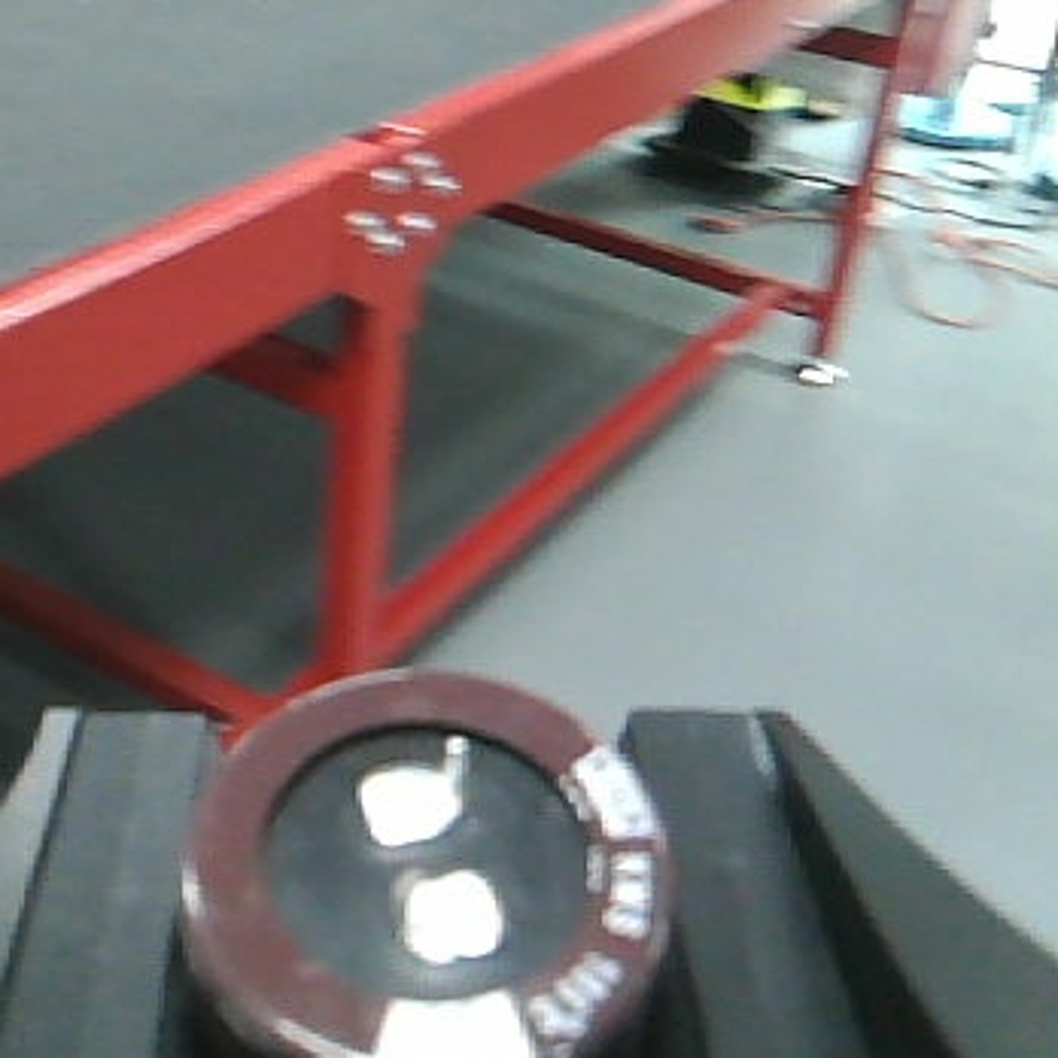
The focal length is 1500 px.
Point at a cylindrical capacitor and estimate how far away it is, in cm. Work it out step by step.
Location: (430, 871)
Edges: (183, 931), (667, 931)
Span in pixels = 667 − 183 = 484 px
Physical span ≈ 2.9 cm
Depth = focal length × physical span ÷ span in pixels = 1500 × 2.9 ÷ 484 = 9.0 cm
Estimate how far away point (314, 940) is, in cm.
9.1
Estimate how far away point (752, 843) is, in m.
0.103
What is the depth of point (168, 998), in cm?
9.0
